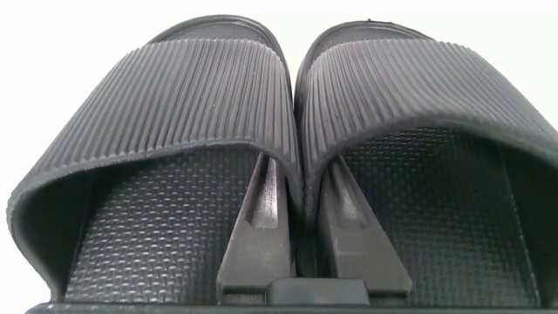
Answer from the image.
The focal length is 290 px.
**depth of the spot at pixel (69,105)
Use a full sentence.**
Along the camera's viewing axis, the spot at pixel (69,105) is 21 centimeters out.

